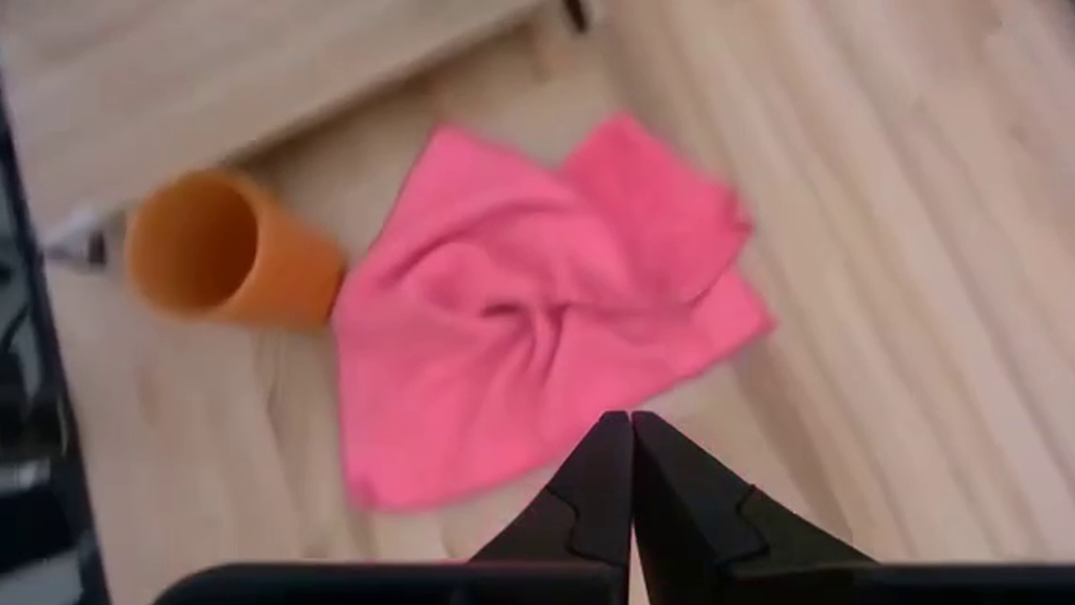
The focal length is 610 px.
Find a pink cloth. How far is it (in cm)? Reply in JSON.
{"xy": [544, 295], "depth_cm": 36.8}
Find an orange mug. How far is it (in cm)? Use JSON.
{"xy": [224, 258], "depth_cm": 39.0}
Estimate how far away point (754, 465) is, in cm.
35.4
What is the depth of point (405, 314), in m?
0.376
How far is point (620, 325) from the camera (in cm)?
37.0
